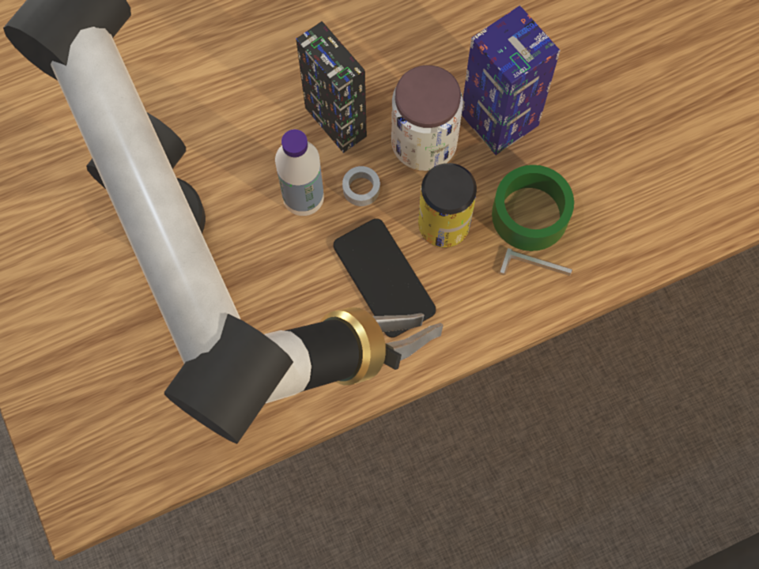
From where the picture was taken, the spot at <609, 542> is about 2.28 m away.
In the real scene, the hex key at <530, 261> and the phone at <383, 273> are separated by 0.19 m, point to point.
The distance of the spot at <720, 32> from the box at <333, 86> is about 0.57 m.
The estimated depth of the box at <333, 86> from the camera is 1.38 m.
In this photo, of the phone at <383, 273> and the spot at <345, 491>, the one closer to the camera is the phone at <383, 273>.
